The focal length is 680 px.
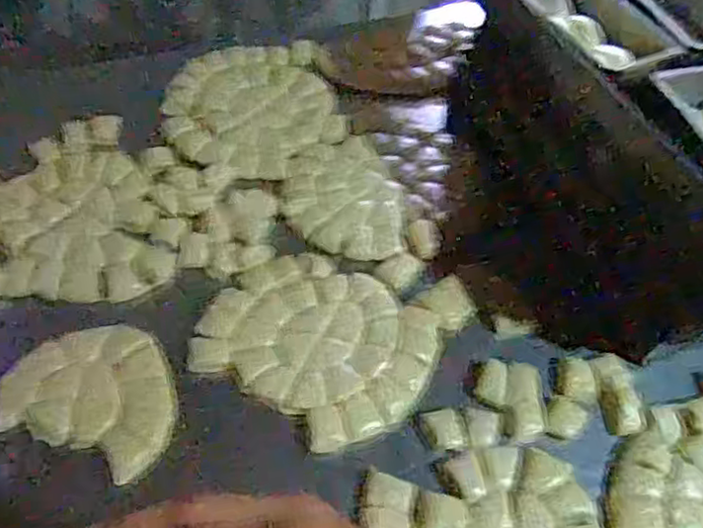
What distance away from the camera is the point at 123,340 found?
25.87 inches

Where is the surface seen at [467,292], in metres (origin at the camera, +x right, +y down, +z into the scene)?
(0.122, 0.030, 0.719)

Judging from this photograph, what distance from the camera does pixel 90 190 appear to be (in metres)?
0.76

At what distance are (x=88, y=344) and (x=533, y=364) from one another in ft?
1.44

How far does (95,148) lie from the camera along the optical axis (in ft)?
2.60

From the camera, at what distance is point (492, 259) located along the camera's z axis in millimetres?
743

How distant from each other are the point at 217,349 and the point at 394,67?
47.9 cm

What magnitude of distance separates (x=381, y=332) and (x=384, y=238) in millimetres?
123

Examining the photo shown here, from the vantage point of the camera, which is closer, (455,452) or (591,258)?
(455,452)

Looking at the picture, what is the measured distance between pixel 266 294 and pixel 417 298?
157 millimetres

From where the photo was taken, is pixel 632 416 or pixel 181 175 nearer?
pixel 632 416

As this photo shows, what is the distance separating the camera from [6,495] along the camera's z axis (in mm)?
540

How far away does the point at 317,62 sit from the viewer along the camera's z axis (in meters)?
0.91

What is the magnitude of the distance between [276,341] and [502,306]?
236 millimetres

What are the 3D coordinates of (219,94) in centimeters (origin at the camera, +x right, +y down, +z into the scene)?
(-16.8, -21.6, 85.6)

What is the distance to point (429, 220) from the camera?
75.9 centimetres

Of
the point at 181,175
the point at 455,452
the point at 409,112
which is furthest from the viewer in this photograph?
the point at 409,112

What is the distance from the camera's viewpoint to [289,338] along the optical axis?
66.9cm

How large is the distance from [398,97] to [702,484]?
1.869 feet

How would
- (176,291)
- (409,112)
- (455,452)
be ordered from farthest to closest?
(409,112)
(176,291)
(455,452)

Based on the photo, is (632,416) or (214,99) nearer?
(632,416)

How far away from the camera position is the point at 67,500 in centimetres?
54.7

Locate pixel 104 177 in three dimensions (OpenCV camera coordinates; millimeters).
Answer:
(-286, -100, 772)
